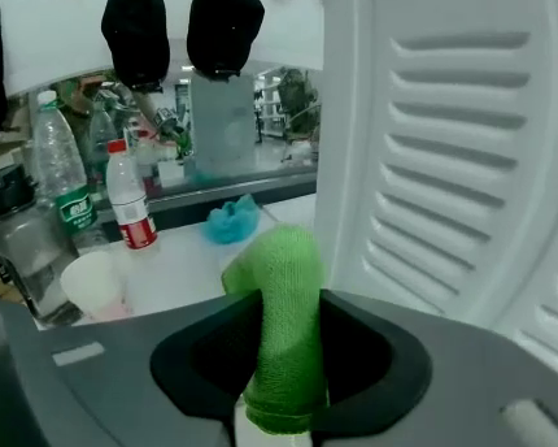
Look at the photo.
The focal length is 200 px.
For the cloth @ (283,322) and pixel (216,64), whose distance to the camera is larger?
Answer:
pixel (216,64)
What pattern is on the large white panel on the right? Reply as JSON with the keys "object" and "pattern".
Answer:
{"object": "white panel", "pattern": "a row of parallel slanted ridges or slots"}
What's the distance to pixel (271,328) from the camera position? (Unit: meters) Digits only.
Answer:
0.095
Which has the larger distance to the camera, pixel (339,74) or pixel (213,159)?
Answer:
pixel (213,159)
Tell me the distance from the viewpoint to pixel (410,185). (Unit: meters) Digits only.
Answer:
0.070
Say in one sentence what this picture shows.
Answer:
The picture shows a gripper holding a green cloth near a white surface with bottles, a jar and a cup on it.
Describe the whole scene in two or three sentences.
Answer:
A gripper with dark fingertips is holding a green cloth over a white surface. On the left are plastic bottles, a clear jar with a dark lid and a white cup, with a crumpled blue item further back. A white panel stands on the right, and a cluttered room is visible through a window-like opening behind.
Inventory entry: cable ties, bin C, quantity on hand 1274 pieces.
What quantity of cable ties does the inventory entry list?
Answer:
The entry lists 1274 pieces.
